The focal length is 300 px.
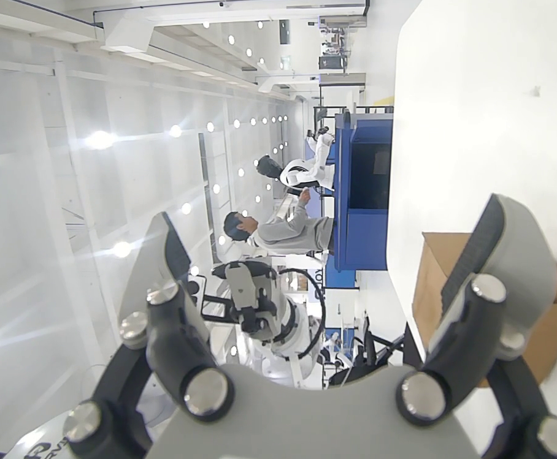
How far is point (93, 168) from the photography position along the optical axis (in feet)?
13.874

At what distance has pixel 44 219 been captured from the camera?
3.759 metres

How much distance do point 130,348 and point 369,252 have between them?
1.121 m

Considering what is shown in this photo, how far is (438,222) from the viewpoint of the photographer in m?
0.407

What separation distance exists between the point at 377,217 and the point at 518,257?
1.034m

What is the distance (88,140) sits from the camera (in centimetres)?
408.8

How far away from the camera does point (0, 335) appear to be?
3413mm

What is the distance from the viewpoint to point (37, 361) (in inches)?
147.61

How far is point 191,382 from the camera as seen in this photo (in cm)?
6.7

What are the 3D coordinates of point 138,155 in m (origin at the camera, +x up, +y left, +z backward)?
(1.198, 2.233, -4.796)

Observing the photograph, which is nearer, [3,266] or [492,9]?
[492,9]

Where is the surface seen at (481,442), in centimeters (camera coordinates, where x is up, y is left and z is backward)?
(-22.2, -20.9, -29.5)

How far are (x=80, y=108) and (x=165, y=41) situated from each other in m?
2.069

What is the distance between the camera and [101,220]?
14.421ft

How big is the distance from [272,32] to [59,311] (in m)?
6.231

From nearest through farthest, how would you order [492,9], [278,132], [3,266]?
[492,9] → [3,266] → [278,132]

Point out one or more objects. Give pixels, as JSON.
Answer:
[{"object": "carton", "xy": [435, 278]}]

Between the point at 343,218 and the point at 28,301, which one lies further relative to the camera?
the point at 28,301
